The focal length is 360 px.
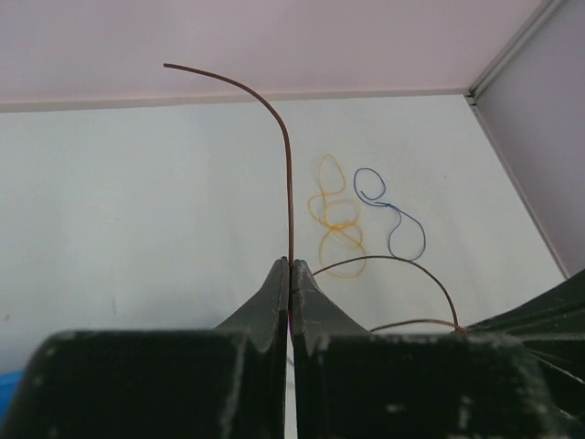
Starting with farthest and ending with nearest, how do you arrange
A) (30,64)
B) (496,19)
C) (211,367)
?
(496,19) → (30,64) → (211,367)

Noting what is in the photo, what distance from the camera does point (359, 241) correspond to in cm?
67.9

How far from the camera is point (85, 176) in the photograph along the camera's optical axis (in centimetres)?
61.8

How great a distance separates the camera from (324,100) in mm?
819

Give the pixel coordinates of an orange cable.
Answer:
(337, 215)

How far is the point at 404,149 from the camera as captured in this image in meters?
0.809

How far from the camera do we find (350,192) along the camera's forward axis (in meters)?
0.724

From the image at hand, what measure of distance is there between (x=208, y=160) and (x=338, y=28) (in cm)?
36.0

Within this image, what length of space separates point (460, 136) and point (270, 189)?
508mm

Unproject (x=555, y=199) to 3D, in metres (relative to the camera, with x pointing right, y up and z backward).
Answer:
(0.602, 0.052, -0.820)

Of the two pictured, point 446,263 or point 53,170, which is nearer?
point 53,170

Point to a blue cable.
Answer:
[388,205]

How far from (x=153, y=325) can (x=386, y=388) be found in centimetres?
57.4

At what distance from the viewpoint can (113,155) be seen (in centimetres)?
64.6

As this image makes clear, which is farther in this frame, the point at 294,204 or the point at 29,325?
the point at 294,204

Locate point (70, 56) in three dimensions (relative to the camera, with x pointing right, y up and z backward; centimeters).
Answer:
(-38.2, 28.2, -60.1)

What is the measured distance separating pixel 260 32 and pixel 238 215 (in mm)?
340

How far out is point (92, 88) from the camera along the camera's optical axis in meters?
0.665

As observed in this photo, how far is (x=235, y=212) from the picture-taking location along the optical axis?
0.650m
